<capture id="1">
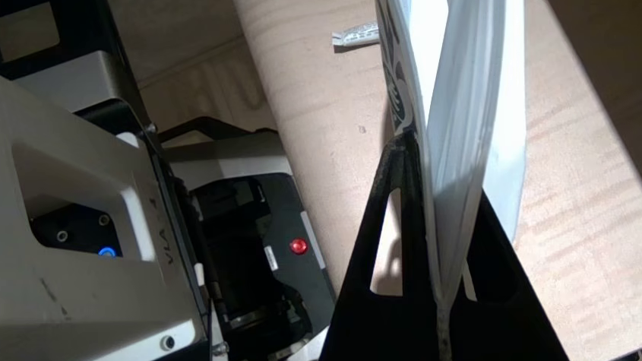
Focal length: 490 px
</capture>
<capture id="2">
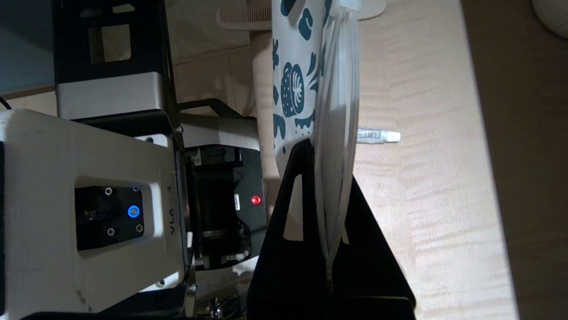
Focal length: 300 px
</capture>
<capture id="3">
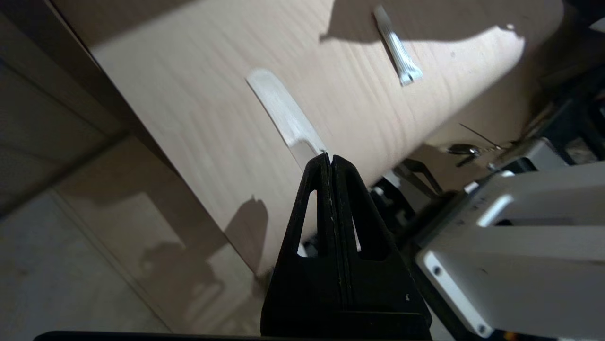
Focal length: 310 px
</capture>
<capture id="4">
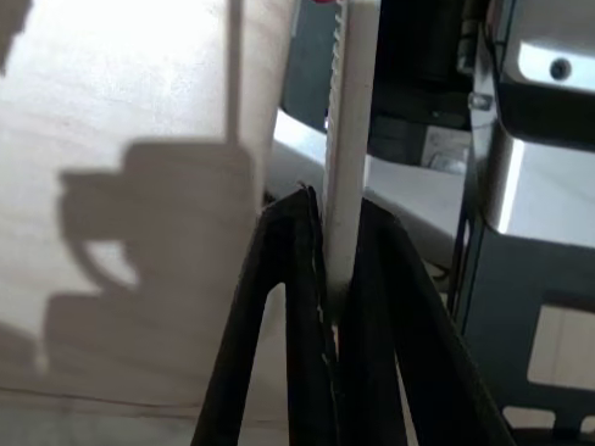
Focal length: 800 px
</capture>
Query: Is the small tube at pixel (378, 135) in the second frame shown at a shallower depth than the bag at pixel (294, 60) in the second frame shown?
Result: no
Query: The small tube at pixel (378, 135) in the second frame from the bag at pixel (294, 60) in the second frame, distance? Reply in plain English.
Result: The small tube at pixel (378, 135) in the second frame and the bag at pixel (294, 60) in the second frame are 16.7 cm apart.
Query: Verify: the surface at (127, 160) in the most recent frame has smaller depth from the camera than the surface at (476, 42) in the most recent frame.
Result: yes
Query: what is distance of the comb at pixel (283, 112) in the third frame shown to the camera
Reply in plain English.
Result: The distance between the camera and the comb at pixel (283, 112) in the third frame shown comes out to 25.0 cm.
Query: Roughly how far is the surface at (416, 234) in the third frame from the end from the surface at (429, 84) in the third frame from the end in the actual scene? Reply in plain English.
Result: The distance separating the surface at (416, 234) in the third frame from the end and the surface at (429, 84) in the third frame from the end is roughly 14.0 cm.
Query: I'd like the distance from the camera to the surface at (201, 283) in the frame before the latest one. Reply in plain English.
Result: The distance from the camera to the surface at (201, 283) in the frame before the latest one is 101.8 cm.
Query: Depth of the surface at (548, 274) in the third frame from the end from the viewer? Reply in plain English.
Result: The range from the camera to the surface at (548, 274) in the third frame from the end is 25.4 cm.
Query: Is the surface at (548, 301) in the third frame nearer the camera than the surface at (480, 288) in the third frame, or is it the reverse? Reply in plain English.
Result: Comparing the surface at (548, 301) in the third frame and the surface at (480, 288) in the third frame, the smaller distance from the camera belongs to the surface at (548, 301) in the third frame.
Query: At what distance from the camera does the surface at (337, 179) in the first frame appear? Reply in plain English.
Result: The surface at (337, 179) in the first frame lies at roughly 32.6 cm from the camera.
